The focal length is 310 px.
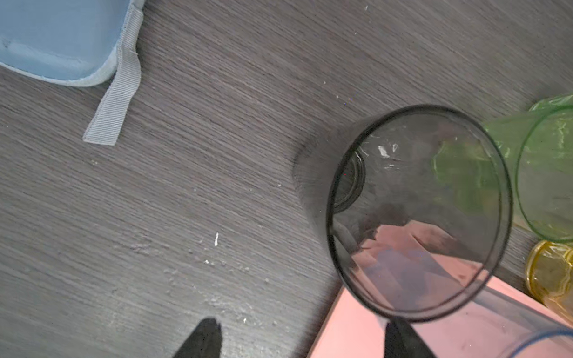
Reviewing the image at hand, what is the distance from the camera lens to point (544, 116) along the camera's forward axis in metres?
0.185

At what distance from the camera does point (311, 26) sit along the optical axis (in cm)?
24.4

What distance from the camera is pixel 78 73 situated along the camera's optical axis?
0.633 ft

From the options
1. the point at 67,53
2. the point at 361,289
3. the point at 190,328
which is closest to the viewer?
the point at 361,289

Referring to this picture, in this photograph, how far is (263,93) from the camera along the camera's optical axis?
244 mm

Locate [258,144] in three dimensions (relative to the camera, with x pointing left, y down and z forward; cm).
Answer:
(2.1, -2.7, 24.8)

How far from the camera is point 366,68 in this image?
0.255 m

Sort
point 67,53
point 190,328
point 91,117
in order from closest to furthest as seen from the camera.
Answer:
1. point 67,53
2. point 91,117
3. point 190,328

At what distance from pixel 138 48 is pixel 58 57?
0.173ft

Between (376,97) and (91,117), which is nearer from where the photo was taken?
(91,117)

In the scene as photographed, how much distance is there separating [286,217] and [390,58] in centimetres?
15.3

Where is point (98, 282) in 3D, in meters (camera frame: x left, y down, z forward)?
(0.137, 0.070, 0.242)

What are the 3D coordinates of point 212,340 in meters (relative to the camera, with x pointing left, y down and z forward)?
(0.021, 0.042, 0.092)

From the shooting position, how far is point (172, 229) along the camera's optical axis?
0.245 m

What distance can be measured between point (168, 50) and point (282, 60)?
0.278 feet

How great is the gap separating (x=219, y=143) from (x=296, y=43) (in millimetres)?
96

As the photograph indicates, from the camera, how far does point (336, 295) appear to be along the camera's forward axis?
0.272m

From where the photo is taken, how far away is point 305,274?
0.267 metres

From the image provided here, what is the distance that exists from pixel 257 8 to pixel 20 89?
173mm

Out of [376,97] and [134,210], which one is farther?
[376,97]

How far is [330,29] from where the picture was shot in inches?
9.70

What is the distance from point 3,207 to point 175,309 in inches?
5.33
